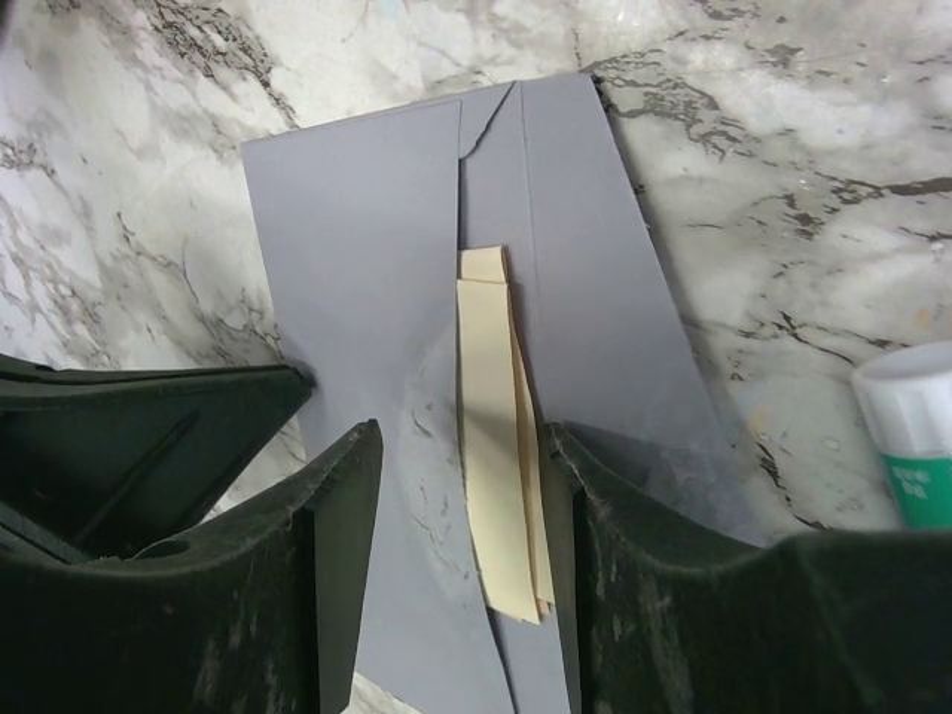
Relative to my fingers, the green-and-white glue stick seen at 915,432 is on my right.
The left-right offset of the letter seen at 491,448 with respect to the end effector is 0.009 m to the right.
